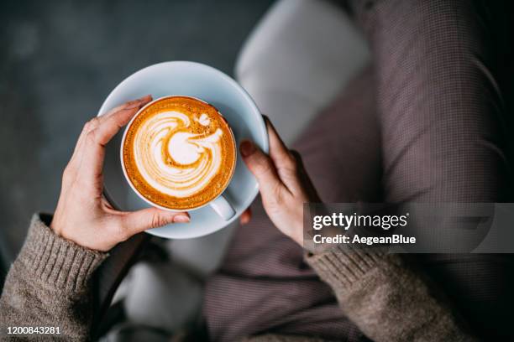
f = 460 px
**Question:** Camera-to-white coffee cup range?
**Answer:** 37.5 centimetres

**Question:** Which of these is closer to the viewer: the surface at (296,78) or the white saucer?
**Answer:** the white saucer

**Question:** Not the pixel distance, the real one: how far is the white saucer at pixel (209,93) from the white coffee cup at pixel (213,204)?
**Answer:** 10.3 centimetres

